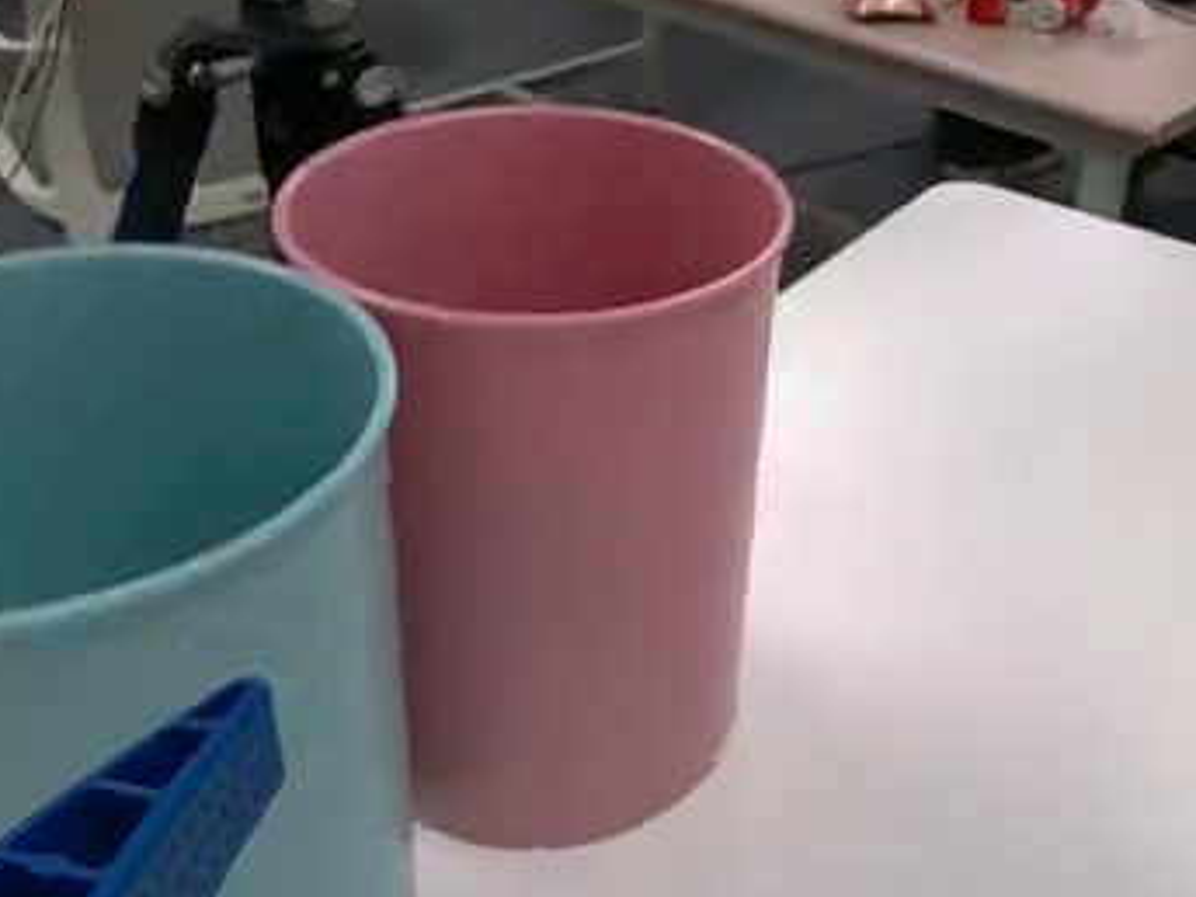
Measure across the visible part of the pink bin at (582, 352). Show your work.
True size ~ 26.4 cm
Opposite edges: (506, 108), (676, 800)
Size in pixels = sqrt((676 - 506)**2 + (800 - 108)**2) = 713 px
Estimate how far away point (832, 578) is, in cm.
63.1
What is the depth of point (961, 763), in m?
0.540
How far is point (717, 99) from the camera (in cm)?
359.0
